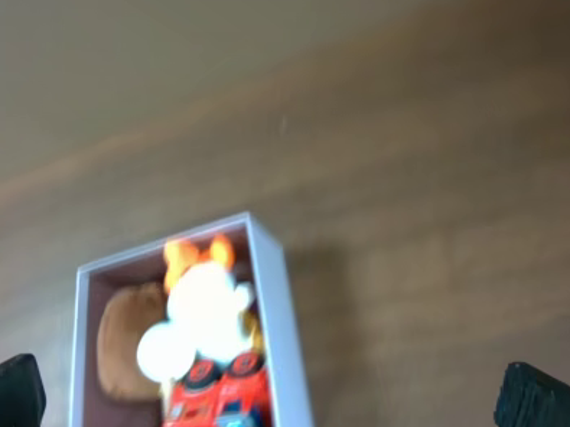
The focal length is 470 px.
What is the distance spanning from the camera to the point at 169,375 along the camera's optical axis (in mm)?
416

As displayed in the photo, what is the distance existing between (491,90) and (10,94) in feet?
1.887

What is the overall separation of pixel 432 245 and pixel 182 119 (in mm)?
374

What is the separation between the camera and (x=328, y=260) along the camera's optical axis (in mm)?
479

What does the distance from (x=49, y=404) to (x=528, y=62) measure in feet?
2.110

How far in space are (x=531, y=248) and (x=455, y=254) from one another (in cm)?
6.5

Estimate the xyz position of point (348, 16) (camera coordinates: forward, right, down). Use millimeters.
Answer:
(567, 77, -240)

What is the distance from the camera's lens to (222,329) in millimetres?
416

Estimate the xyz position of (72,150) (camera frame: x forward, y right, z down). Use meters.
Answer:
(0.690, -0.316, -0.093)

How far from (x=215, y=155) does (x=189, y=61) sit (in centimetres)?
12.3

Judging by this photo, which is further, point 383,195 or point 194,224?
point 194,224

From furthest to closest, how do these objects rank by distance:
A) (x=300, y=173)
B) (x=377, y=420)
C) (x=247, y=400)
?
(x=300, y=173) > (x=377, y=420) > (x=247, y=400)

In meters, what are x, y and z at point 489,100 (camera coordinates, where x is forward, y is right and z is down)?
(0.491, 0.215, -0.119)

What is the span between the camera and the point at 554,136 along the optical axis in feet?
1.479

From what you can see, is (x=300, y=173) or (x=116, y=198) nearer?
(x=300, y=173)

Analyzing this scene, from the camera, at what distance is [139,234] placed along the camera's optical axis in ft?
1.901

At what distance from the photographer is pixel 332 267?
474 mm

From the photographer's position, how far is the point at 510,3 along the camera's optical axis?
0.531 m

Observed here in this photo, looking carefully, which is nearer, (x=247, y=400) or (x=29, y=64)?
(x=247, y=400)

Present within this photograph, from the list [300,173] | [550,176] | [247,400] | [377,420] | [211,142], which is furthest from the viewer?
[211,142]

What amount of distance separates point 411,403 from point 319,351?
0.304 feet

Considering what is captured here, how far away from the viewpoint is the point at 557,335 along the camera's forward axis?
38.3 centimetres

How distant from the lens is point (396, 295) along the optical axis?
441mm
